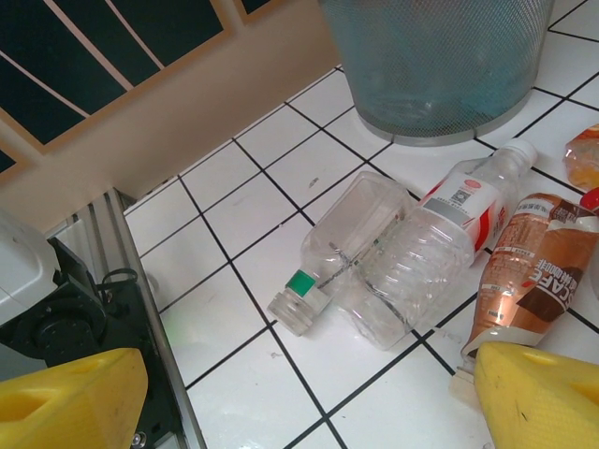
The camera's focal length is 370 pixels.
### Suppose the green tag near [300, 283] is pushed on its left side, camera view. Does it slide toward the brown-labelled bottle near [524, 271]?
yes

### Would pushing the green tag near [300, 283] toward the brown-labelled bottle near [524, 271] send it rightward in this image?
yes

